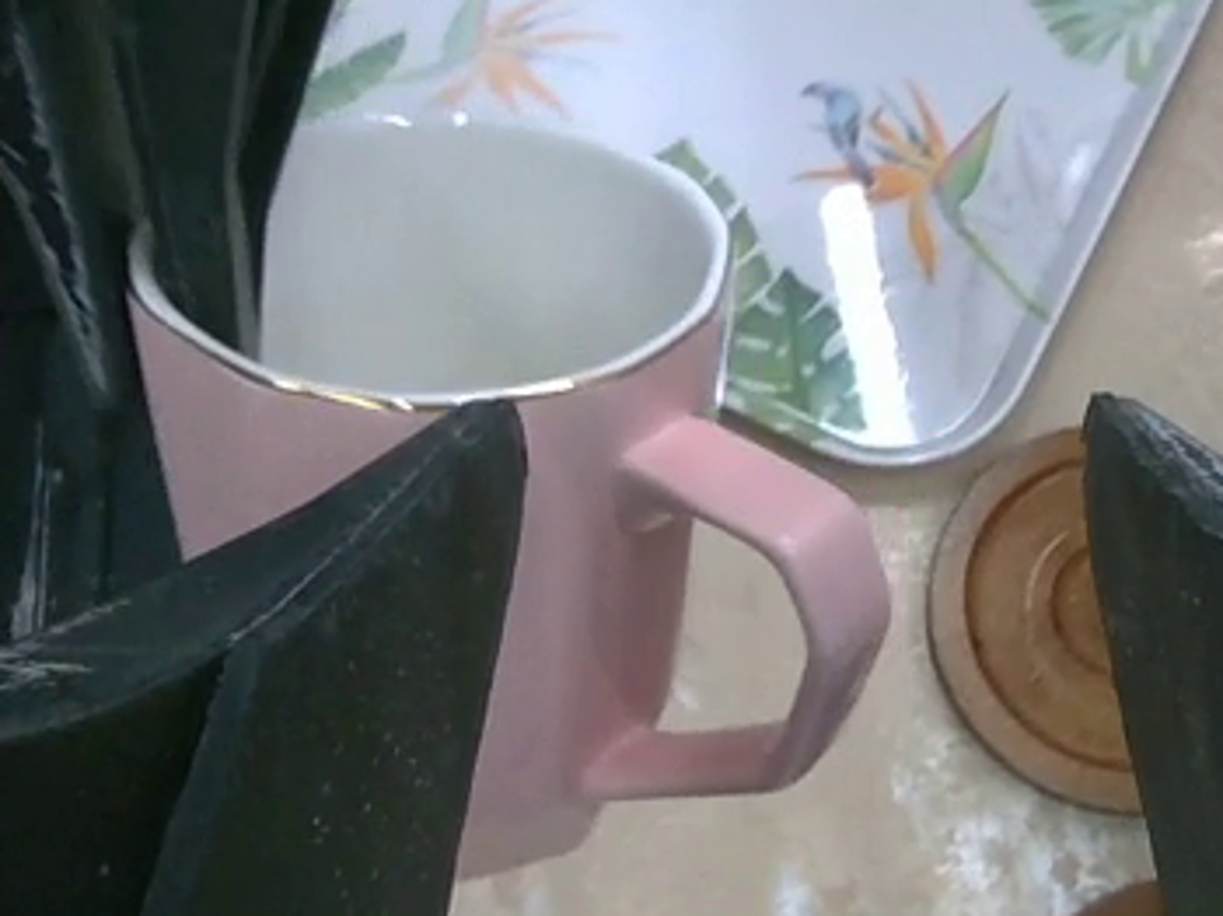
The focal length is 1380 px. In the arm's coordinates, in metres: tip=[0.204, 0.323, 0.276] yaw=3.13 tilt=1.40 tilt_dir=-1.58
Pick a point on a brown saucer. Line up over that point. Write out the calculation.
Brown saucer: pixel (1018, 645)
Going straight down, the gripper lands at: (801, 505)
Offset right in the picture: about 0.056 m
Offset up in the picture: about 0.042 m (as if seen from straight overhead; perspective puts the point's pixel below the landing spot)
Picture right, in the arm's axes = (cos(yaw), sin(yaw)) = (cos(3.13), sin(3.13)) = (-1.000, 0.012)
Picture up, in the arm's axes = (-sin(yaw), cos(yaw)) = (-0.012, -1.000)
Move = offset right * picture right + offset up * picture up = 0.056 * (-1.000, 0.012) + 0.042 * (-0.012, -1.000) = (-0.057, -0.041) m
Target = tip + move = (0.204, 0.323) + (-0.057, -0.041) = (0.147, 0.282) m
Distance to move = sqrt((-0.057)^2 + (-0.041)^2) = 0.070 m
Already lined up (within 0.02 m)? 0.070 >= 0.02, so no
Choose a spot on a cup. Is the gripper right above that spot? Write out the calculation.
Cup: pixel (452, 260)
Going straight down, the gripper lands at: (801, 505)
Offset right in the picture: about -0.060 m
Offset up in the picture: about 0.054 m
Picture right, in the arm's axes = (cos(yaw), sin(yaw)) = (cos(3.13), sin(3.13)) = (-1.000, 0.012)
Picture up, in the arm's axes = (-sin(yaw), cos(yaw)) = (-0.012, -1.000)
Move = offset right * picture right + offset up * picture up = -0.060 * (-1.000, 0.012) + 0.054 * (-0.012, -1.000) = (0.059, -0.055) m
Target = tip + move = (0.204, 0.323) + (0.059, -0.055) = (0.263, 0.268) m
Distance to move = sqrt(0.059^2 + (-0.055)^2) = 0.081 m
Lined up (within 0.02 m)? 0.081 >= 0.02, so no
